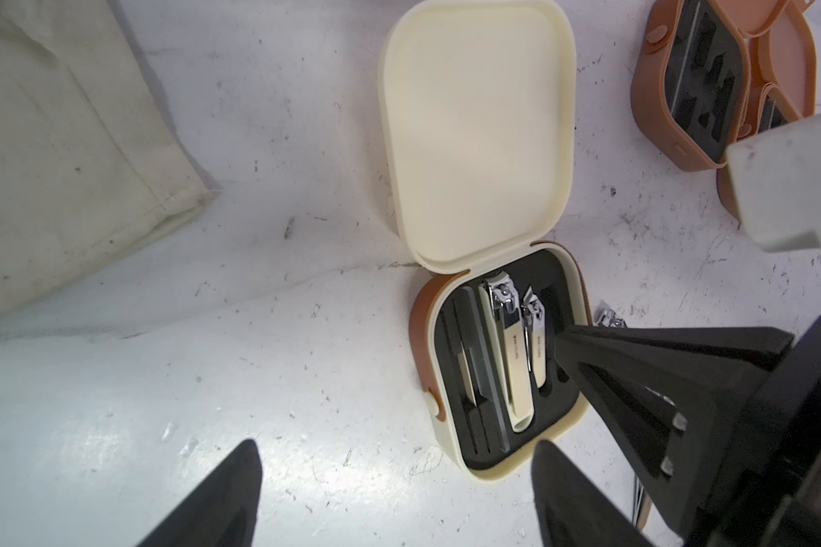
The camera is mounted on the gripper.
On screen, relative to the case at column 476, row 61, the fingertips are lower.
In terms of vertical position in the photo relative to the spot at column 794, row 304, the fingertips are further down.
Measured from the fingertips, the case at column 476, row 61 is 15.3 cm away.
